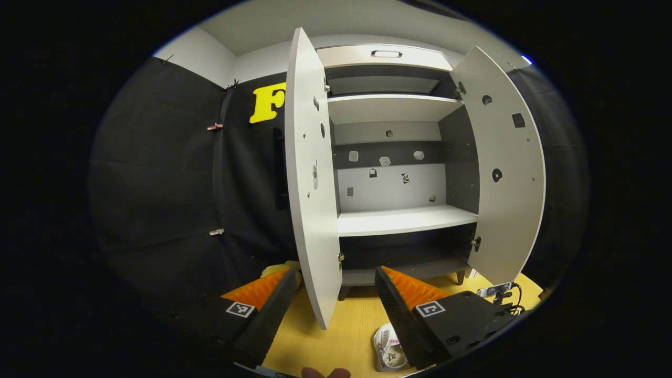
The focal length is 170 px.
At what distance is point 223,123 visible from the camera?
0.826 metres

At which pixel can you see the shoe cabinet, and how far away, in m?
(399,220), 0.522 m

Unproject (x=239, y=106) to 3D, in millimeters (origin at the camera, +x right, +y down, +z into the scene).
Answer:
(-666, -666, 878)

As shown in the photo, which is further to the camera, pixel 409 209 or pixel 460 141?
pixel 409 209

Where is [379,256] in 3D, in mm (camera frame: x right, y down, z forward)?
(168, 286, 604)

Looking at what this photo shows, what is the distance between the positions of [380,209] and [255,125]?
89.9cm

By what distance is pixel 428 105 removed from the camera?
46.5 cm

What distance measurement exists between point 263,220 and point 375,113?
2.788 ft

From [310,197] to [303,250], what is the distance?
0.295 feet

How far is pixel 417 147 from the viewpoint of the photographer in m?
0.670

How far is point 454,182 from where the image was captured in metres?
0.582

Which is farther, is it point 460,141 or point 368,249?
point 368,249

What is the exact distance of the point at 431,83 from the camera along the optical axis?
507mm

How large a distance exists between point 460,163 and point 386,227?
412 mm

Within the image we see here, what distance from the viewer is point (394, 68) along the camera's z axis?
1.405ft

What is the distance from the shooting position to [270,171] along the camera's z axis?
0.907 metres

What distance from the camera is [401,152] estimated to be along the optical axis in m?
0.683

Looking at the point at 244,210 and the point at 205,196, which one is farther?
the point at 244,210
